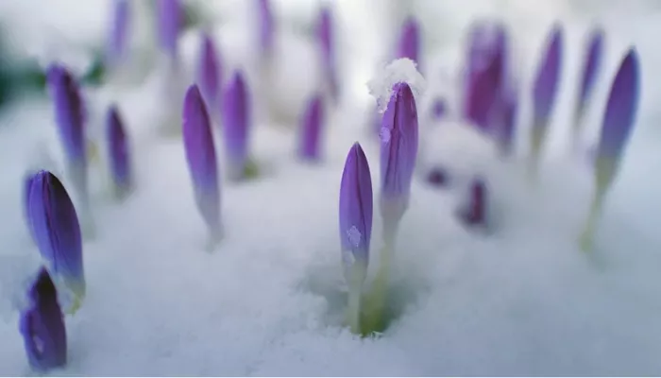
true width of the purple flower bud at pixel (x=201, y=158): 8 millimeters.
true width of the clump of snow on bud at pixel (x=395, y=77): 13 millimeters.
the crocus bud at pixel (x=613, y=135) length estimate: 57 millimeters.
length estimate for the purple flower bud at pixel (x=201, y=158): 41 millimeters.
